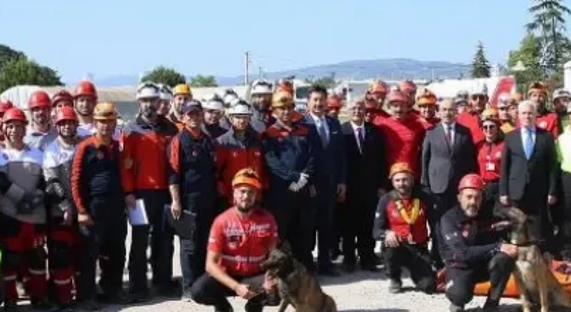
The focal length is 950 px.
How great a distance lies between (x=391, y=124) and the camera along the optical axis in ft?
32.6

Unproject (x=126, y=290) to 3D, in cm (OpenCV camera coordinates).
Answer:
(-153, 130, 932)

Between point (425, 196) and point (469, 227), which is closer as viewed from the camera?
point (469, 227)

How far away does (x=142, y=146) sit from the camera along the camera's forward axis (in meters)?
8.66

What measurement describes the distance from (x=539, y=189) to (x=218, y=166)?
3.09 metres

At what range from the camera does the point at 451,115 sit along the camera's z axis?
9.34 meters

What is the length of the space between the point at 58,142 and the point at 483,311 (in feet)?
13.1

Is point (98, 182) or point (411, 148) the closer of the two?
point (98, 182)

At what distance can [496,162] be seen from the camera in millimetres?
9289

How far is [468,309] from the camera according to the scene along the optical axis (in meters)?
7.90

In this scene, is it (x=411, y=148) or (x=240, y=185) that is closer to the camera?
(x=240, y=185)

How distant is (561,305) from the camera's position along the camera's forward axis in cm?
766

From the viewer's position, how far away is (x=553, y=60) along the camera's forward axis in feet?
183

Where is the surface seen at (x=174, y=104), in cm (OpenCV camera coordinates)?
(-116, -54, 1020)

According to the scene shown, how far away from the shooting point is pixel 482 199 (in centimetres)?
837

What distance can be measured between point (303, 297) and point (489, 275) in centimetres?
167

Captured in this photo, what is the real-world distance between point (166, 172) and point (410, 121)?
275cm

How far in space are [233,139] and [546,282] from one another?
3.15 m

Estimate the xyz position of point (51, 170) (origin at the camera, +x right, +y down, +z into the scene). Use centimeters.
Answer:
(-203, 13, 849)

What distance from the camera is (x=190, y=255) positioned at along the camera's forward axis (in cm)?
866

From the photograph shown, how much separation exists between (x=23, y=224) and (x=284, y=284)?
2.71m
